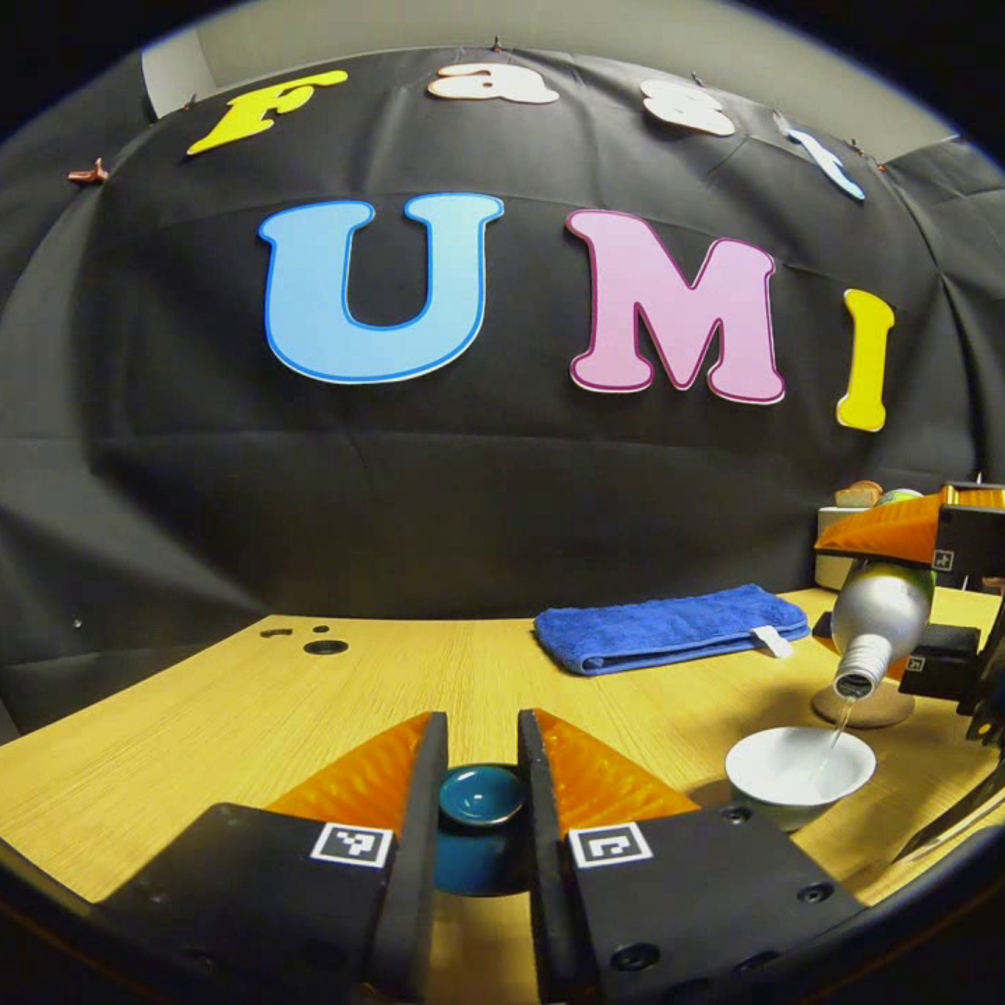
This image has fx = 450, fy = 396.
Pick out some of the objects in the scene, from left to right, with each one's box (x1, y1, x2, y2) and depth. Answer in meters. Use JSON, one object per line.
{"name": "blue letter U", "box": [260, 193, 504, 384], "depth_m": 0.503}
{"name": "blue towel", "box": [535, 585, 810, 676], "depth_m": 0.466}
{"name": "pink letter M", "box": [567, 209, 784, 405], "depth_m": 0.518}

